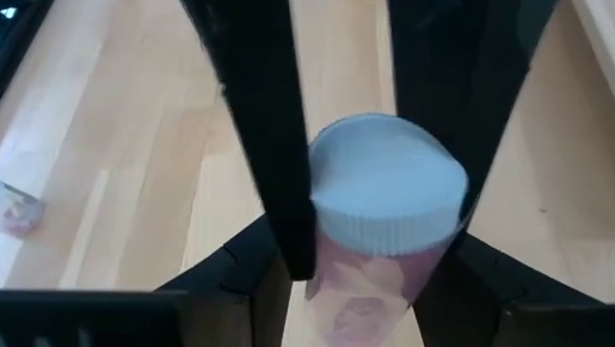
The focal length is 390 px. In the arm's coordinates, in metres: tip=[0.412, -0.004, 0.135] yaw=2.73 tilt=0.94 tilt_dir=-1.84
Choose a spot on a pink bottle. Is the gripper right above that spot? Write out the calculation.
Pink bottle: pixel (388, 187)
Going straight down, the gripper lands at: (347, 218)
Error right in the picture ≈ 0.012 m
Error up in the picture ≈ -0.015 m (measured parallel to the ground, though from here the point appears above the landing spot)
Picture right, in the arm's axes = (cos(yaw), sin(yaw)) = (cos(2.73), sin(2.73)) = (-0.916, 0.400)
Picture up, in the arm's axes = (-sin(yaw), cos(yaw)) = (-0.400, -0.916)
Move = error right × picture right + error up × picture up = 0.012 × (-0.916, 0.400) + (-0.015) × (-0.400, -0.916) = (-0.005, 0.019) m
Goal = tip + move = (0.412, -0.004) + (-0.005, 0.019) = (0.407, 0.015) m
Length of the move = √((-0.005)² + 0.019²) = 0.01965 m
Lined up (within 0.02 m)? 0.01965 < 0.02, so yes
